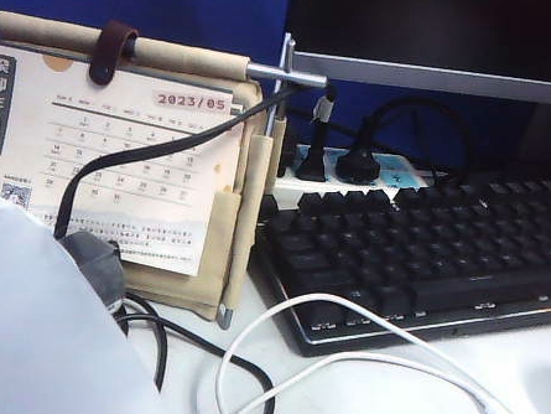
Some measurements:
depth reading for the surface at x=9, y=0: 480 mm
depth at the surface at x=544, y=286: 390 mm
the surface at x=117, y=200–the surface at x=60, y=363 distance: 128 mm
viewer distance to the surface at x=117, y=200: 342 mm
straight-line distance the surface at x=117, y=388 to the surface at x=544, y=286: 297 mm
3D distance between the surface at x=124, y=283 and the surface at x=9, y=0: 303 mm
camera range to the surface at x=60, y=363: 235 mm
